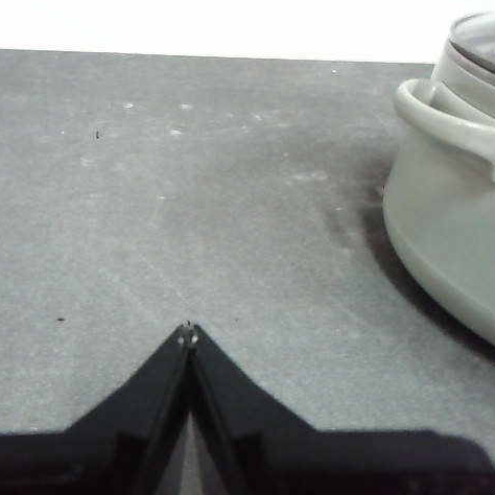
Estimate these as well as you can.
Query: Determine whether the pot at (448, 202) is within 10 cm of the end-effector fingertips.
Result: No.
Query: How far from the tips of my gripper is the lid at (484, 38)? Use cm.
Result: About 29.7 cm.
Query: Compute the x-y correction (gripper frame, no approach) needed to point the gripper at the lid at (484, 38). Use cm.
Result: Right 18.7 cm; up 8.9 cm.
